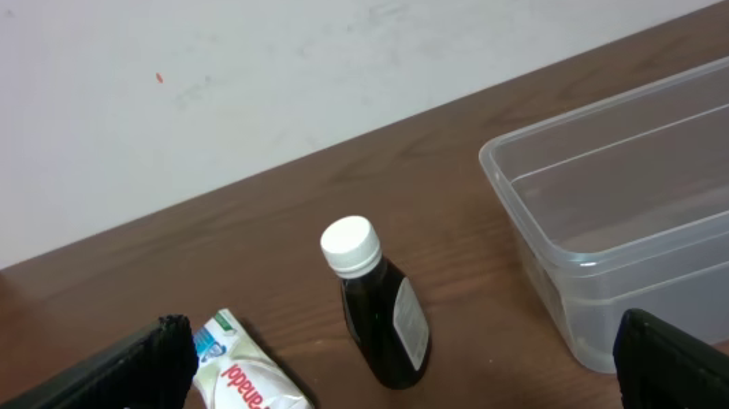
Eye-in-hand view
If you average the pixel positions of the white packet at (249,393) and the dark bottle at (386,320), is the result to the left or right of the white packet at (249,393)?
Answer: right
Would a gripper starting at the left edge of the image have more or less risk of hitting the white packet at (249,393) than one at the right edge?
Answer: more
If a printer prints this photo starting from its top edge, which of the white packet at (249,393) or the dark bottle at (386,320) gets printed first?
Answer: the dark bottle
